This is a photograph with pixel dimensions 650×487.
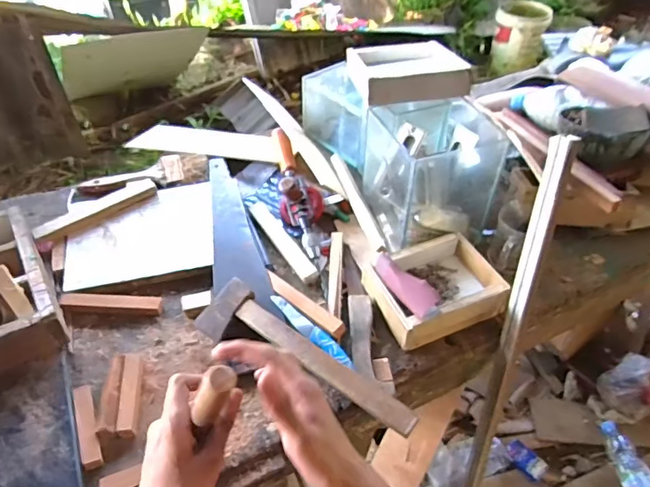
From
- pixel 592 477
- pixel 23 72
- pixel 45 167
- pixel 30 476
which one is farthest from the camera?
pixel 45 167

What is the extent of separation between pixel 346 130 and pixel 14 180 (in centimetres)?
206.4

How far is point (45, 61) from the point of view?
2.021 m

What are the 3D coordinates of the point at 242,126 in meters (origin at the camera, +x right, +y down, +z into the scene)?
(-0.426, -0.604, 2.500)

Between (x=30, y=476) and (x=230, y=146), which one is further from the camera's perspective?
(x=230, y=146)

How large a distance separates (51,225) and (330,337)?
1.590ft

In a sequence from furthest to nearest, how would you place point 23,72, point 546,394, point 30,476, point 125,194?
1. point 23,72
2. point 546,394
3. point 125,194
4. point 30,476

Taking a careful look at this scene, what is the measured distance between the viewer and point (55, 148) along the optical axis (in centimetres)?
235.5

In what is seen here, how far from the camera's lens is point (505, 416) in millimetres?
1366

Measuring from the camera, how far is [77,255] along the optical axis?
0.749 m

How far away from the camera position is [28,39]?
1920 millimetres

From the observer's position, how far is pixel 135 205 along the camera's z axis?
83.3cm

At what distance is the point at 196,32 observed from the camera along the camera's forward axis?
7.848ft

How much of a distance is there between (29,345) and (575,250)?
850 mm

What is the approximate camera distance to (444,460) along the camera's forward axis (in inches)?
50.33

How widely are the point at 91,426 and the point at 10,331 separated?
0.506 feet

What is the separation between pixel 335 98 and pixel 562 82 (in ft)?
1.504

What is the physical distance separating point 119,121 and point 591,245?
2.385 metres

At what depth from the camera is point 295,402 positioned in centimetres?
38.6

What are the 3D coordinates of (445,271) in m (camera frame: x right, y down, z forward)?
(0.187, 0.044, 0.748)

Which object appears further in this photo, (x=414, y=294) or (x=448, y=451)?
(x=448, y=451)

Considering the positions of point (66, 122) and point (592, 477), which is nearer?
point (592, 477)

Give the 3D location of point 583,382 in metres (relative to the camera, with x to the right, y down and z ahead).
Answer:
(0.775, 0.416, 1.441)
